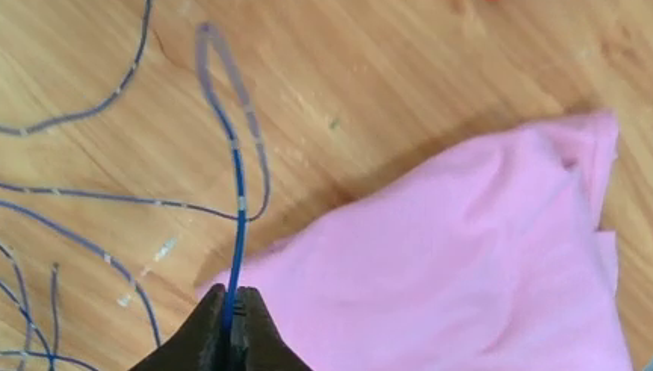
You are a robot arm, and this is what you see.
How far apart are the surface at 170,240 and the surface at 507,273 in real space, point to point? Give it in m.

0.18

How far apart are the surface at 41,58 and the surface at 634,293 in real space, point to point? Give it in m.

0.37

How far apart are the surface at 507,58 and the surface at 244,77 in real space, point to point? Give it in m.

0.14

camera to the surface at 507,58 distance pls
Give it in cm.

36

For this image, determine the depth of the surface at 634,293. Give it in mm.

418

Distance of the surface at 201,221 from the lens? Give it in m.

0.31

